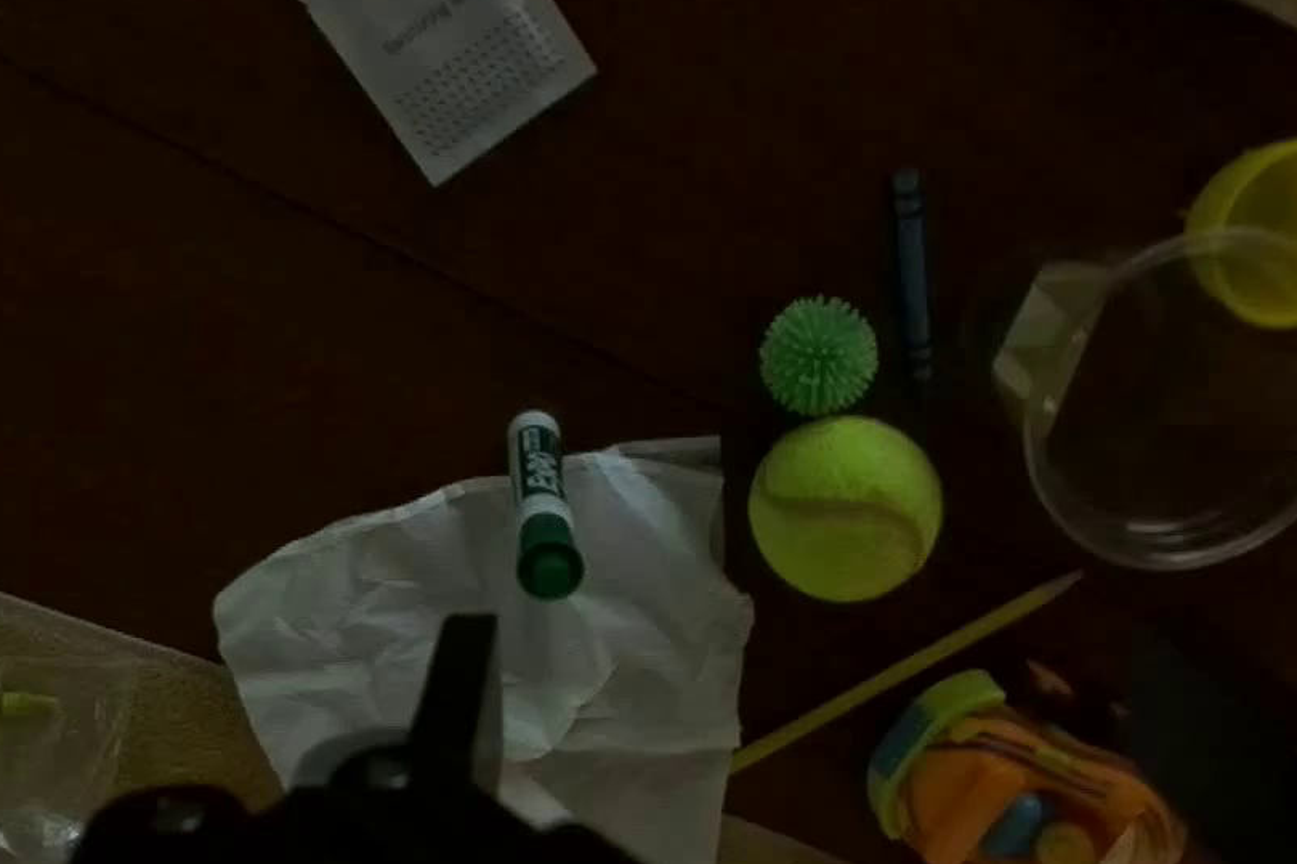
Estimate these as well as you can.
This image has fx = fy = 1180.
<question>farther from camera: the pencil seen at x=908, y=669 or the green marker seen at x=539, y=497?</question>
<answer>The pencil</answer>
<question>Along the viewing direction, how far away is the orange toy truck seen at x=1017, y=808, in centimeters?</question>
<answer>43.2 cm</answer>
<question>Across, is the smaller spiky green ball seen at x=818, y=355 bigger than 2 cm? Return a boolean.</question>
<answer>True</answer>
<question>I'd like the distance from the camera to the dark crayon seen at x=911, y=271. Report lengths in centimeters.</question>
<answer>40.2 cm</answer>
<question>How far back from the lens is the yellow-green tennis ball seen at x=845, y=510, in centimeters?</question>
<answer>37.7 cm</answer>
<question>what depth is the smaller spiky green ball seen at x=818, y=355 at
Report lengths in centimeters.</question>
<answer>39.0 cm</answer>
